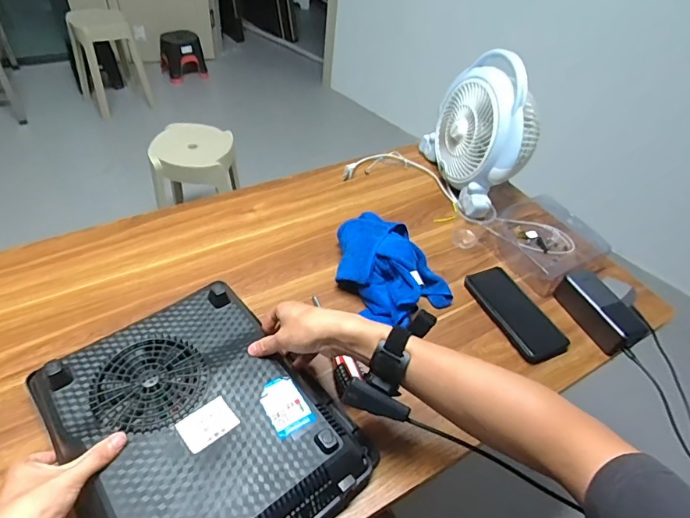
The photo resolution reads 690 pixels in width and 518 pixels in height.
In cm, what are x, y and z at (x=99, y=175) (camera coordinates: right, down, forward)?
(-139.7, -47.3, 243.2)

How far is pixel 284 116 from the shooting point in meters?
2.442

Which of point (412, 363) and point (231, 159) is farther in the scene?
point (231, 159)

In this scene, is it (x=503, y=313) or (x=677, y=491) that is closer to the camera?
(x=677, y=491)

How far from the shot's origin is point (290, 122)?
7.958 ft

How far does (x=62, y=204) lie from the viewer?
7.920ft

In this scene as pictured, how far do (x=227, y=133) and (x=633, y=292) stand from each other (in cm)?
126.7

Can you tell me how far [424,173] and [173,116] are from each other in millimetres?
1957

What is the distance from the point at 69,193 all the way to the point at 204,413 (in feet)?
8.086

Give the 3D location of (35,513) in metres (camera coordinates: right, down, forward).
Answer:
(-0.251, 0.206, 0.345)

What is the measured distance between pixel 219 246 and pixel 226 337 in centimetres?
22.3

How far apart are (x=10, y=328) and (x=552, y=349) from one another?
76.7cm

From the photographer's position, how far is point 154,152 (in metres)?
1.360

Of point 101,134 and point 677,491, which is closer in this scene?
point 677,491

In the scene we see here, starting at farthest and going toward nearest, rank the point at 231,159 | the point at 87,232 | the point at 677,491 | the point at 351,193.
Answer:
the point at 231,159 > the point at 351,193 > the point at 87,232 > the point at 677,491

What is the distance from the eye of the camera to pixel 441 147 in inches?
36.46

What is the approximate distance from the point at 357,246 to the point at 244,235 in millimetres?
216

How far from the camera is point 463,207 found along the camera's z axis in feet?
2.835

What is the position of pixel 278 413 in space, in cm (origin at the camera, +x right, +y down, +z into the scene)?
(-7.4, 17.2, 48.1)

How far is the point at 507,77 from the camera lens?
0.783 m

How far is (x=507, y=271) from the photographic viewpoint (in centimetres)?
78.7

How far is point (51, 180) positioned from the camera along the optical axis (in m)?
2.383

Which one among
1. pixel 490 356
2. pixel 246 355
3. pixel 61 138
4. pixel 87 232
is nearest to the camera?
pixel 246 355
